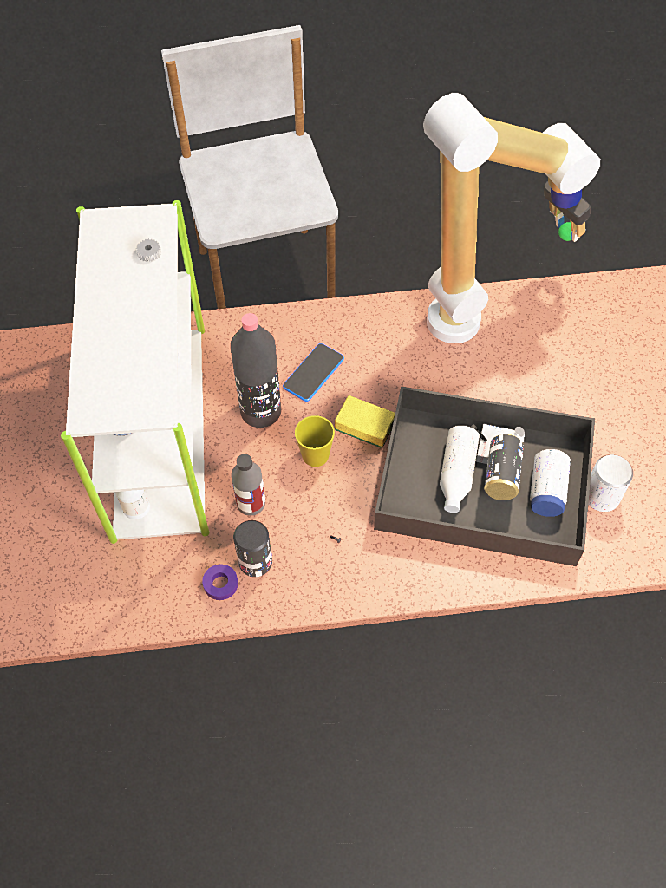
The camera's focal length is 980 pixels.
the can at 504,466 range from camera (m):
1.90
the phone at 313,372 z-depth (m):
2.14
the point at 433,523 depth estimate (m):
1.87
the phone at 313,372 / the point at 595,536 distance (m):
0.68
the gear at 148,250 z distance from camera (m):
1.80
